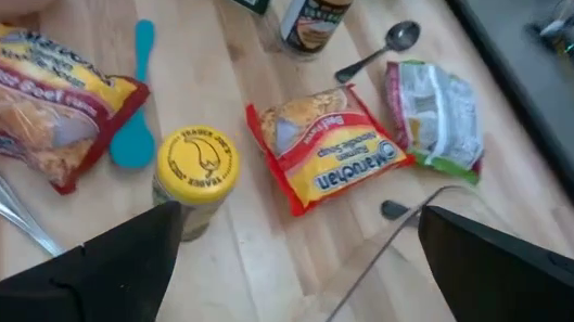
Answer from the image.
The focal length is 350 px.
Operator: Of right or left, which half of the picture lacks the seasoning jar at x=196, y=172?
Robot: right
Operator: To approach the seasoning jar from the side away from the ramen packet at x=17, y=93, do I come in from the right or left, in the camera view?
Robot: right
